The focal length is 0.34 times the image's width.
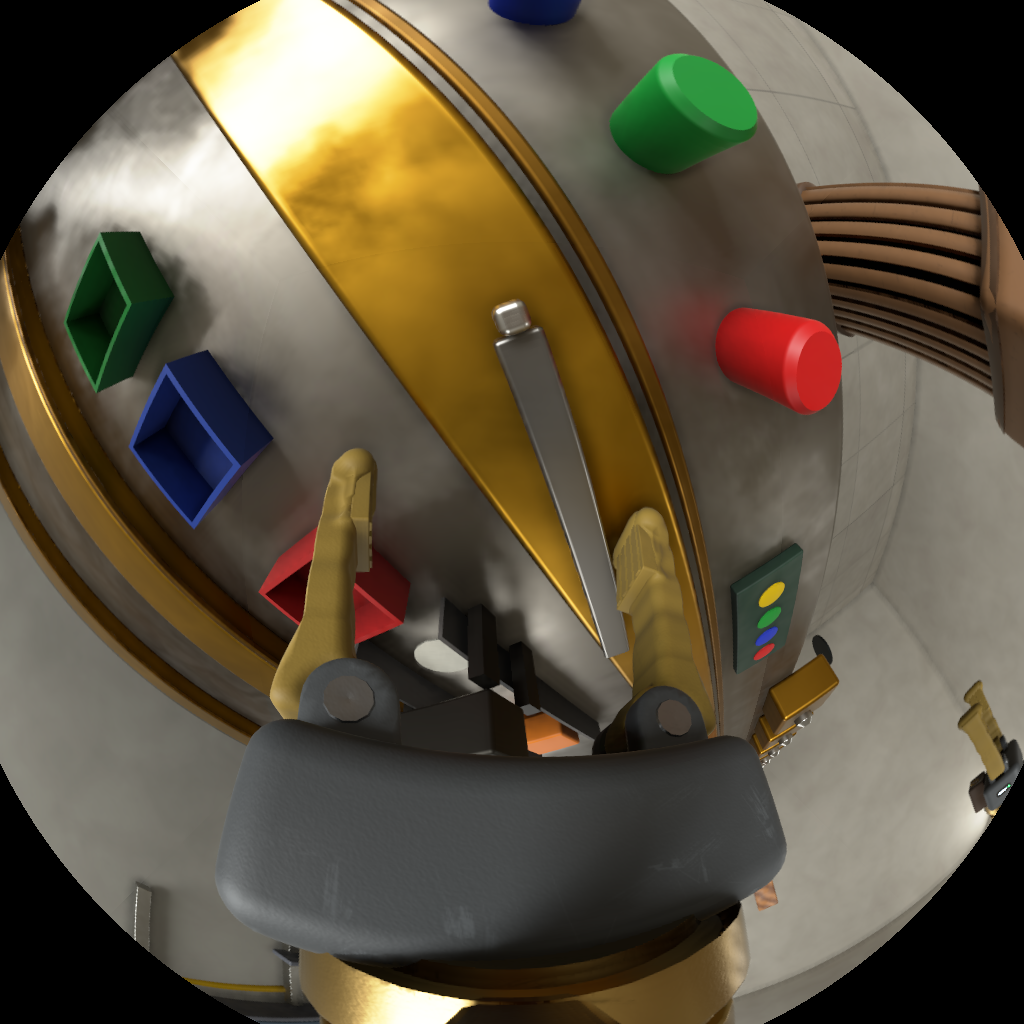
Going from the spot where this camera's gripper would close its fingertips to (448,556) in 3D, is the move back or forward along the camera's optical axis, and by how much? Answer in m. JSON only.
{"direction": "forward", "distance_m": 0.047}

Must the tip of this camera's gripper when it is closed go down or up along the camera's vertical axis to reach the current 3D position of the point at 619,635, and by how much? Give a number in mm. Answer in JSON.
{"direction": "down", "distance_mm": 70}

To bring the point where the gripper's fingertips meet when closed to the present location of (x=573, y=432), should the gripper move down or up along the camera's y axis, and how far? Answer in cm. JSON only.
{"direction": "up", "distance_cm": 2.4}

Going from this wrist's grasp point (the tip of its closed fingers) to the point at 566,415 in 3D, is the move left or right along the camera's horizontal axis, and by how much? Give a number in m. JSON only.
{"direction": "right", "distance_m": 0.020}

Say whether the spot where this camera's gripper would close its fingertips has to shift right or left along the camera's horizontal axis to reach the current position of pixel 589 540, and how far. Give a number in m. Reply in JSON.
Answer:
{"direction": "right", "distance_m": 0.034}

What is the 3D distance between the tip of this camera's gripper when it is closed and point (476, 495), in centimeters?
3.1

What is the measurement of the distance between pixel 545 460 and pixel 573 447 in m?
0.01

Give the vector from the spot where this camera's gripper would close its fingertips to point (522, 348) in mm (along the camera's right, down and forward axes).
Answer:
(6, -46, -42)

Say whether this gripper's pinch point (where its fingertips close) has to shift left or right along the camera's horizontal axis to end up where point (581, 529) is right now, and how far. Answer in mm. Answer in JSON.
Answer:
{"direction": "right", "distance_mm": 30}

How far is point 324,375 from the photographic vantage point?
12.4 cm

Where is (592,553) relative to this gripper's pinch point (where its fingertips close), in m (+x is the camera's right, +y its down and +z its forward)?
(0.036, 0.019, 0.003)

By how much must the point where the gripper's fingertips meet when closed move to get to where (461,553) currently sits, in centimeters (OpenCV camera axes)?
(-2.4, 2.4, 4.6)

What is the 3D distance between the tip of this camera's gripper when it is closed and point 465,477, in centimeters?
3.2

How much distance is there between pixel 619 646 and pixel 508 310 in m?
0.18

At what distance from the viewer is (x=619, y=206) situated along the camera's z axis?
3.71 inches

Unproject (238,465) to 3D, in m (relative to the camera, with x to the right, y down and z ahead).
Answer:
(-0.113, -0.019, 0.110)

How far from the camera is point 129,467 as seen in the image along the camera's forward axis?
125 mm

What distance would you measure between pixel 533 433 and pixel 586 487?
0.03 metres

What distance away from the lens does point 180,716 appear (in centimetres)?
79.8

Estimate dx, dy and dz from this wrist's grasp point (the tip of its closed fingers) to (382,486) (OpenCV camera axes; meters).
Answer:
(-0.059, -0.010, 0.020)
